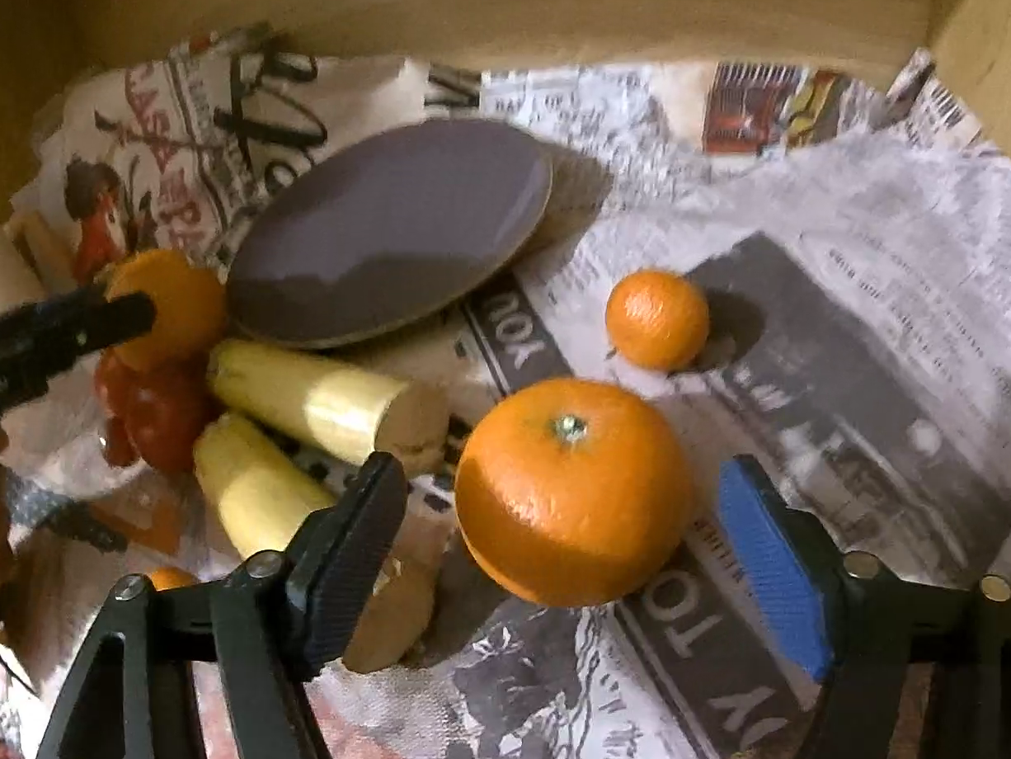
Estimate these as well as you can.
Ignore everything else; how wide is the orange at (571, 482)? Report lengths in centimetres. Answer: 5.9 cm
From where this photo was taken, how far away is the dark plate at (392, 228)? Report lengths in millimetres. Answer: 275 mm
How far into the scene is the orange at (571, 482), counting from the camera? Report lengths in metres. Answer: 0.114 m
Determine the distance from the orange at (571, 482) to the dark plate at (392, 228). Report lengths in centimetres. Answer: 21.0 cm
